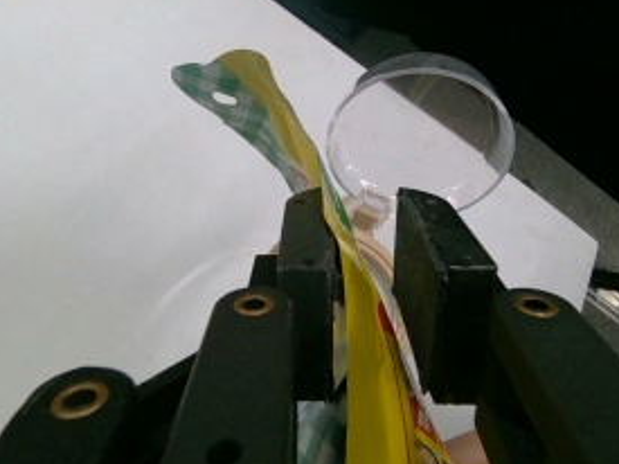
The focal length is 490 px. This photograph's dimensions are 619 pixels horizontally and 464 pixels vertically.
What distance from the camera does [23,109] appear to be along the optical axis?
1.038 ft

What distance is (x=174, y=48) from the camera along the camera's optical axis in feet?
1.245

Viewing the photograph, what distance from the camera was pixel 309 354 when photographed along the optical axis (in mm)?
81

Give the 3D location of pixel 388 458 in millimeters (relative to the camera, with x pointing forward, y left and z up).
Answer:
(78, -13, -36)

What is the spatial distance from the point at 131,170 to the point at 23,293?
0.330 ft

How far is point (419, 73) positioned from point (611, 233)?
1558 millimetres

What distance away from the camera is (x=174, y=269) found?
0.998 ft

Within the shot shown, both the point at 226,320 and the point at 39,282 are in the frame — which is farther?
the point at 39,282

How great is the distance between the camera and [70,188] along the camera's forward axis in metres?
0.304

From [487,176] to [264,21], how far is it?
29.0cm

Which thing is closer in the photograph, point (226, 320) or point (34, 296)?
point (226, 320)

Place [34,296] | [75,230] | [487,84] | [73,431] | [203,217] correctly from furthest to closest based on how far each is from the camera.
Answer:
[203,217]
[75,230]
[34,296]
[487,84]
[73,431]

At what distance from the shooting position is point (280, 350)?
6.4cm

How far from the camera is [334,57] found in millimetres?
436

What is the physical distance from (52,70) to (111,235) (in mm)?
131

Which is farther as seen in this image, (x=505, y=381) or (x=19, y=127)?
(x=19, y=127)

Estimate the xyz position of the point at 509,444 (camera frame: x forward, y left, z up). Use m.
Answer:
(0.068, -0.028, -0.030)

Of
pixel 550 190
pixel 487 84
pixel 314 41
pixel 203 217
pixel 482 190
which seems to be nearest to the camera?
pixel 487 84

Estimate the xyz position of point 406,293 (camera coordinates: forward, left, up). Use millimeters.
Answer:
(95, -19, -12)

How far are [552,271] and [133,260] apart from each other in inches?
13.07

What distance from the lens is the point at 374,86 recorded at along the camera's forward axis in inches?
7.88

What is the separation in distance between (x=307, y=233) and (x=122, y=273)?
0.756ft

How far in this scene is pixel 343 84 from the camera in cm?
42.4
